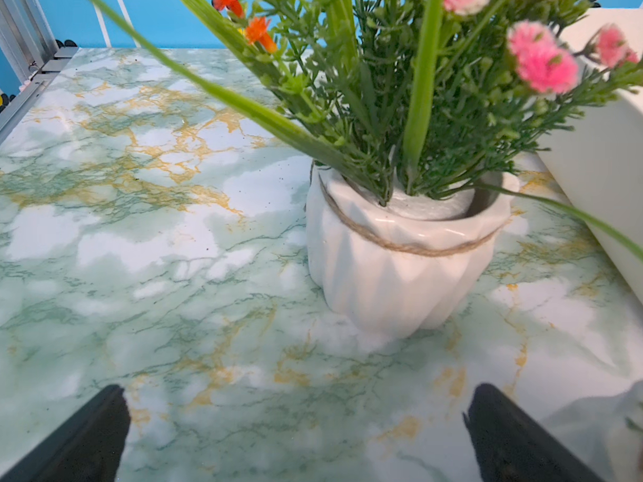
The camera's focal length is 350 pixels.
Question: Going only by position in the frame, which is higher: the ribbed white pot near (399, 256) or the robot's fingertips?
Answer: The ribbed white pot near (399, 256).

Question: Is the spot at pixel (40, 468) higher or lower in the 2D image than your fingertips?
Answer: Lower.

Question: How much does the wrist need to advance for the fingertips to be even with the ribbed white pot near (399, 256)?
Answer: 5.3 centimetres.

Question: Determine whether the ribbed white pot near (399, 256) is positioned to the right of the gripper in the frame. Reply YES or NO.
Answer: YES

